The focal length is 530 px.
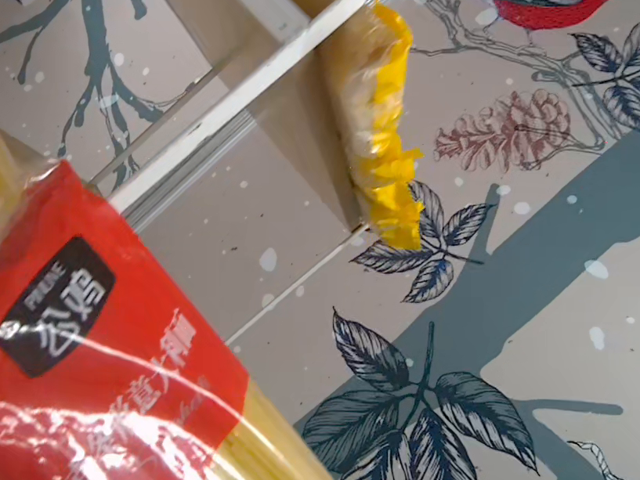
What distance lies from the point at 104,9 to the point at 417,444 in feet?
2.15

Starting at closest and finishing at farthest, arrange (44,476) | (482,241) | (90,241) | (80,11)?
(44,476) → (90,241) → (80,11) → (482,241)

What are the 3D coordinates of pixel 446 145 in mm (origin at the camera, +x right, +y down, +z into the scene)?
(170, -130, 824)

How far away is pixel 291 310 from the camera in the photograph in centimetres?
81.1

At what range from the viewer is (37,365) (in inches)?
5.16

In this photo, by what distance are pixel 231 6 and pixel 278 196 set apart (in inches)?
26.18

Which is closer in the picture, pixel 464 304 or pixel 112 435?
pixel 112 435

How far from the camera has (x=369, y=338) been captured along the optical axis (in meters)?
0.78

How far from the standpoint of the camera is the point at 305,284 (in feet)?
2.68

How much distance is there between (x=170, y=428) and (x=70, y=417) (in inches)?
1.31

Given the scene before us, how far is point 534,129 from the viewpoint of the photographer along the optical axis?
2.631 ft

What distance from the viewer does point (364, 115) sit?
0.22 m

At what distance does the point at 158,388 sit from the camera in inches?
6.28

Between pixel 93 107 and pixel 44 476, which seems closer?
pixel 44 476

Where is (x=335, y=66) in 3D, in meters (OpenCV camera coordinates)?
(0.004, -0.060, 0.199)

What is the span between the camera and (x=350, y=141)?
254 mm

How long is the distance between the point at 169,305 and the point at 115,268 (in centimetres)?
2.2

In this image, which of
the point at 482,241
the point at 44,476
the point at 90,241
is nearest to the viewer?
the point at 44,476

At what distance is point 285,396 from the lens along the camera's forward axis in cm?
78.1

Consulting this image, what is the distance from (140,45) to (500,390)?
2.050 feet

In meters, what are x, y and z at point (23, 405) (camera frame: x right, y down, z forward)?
(-0.077, 0.041, 0.127)

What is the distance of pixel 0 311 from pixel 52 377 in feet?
0.07
